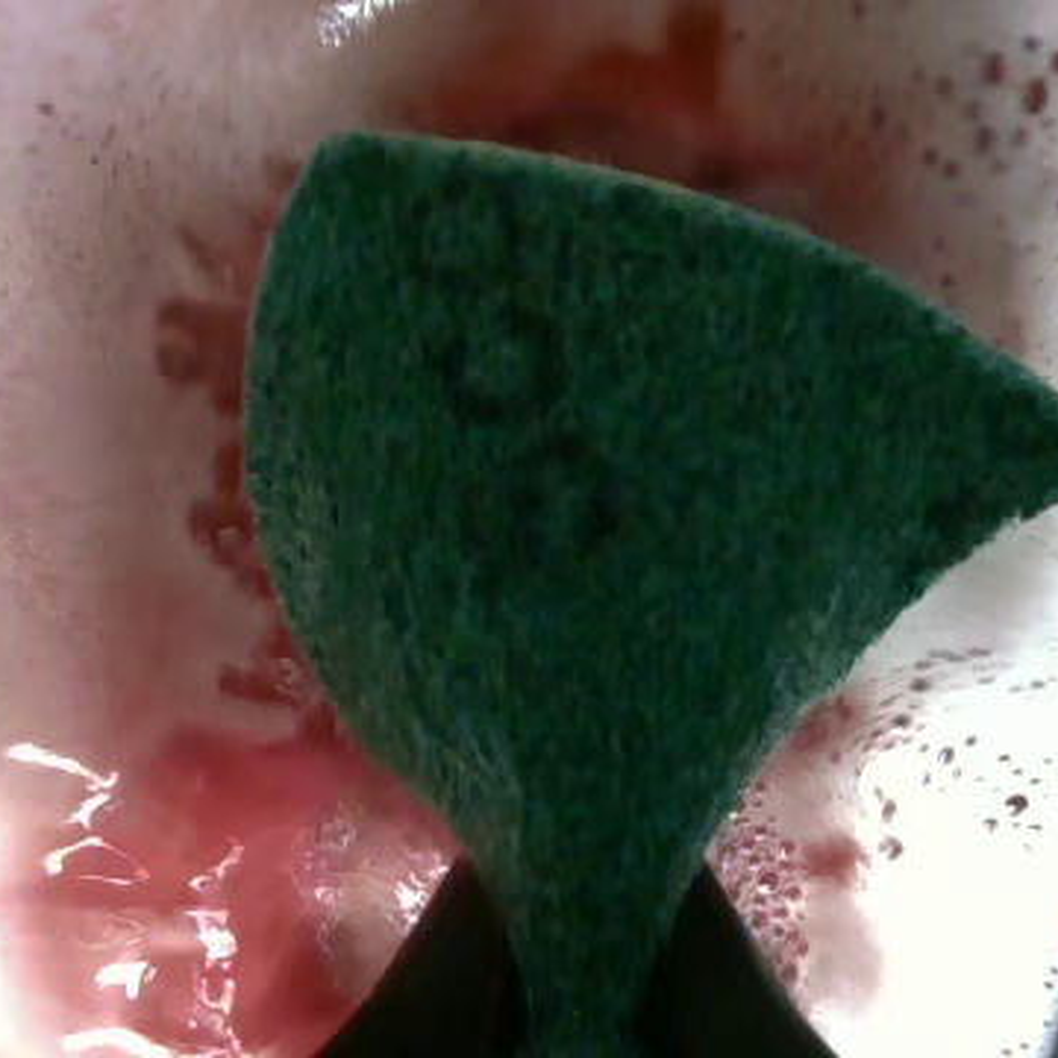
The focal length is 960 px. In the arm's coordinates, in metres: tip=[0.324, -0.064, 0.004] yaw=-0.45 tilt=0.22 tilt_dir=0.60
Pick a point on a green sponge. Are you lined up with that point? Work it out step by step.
Green sponge: at (636, 445)
Where the gripper would land: (566, 839)
Error right in the picture ≈ 0.002 m
Error up in the picture ≈ 0.046 m
Picture right, in the arm's axes = (cos(yaw), sin(yaw)) = (cos(-0.45), sin(-0.45)) = (0.900, -0.435)
Picture up, in the arm's axes = (-sin(yaw), cos(yaw)) = (0.435, 0.900)
Move = error right × picture right + error up × picture up = 0.002 × (0.900, -0.435) + 0.046 × (0.435, 0.900) = (0.022, 0.041) m
Goal = tip + move = (0.324, -0.064) + (0.022, 0.041) = (0.346, -0.023) m
Distance to move = √(0.022² + 0.041²) = 0.047 m
Lined up (within 0.02 m)? 0.047 ≥ 0.02, so no
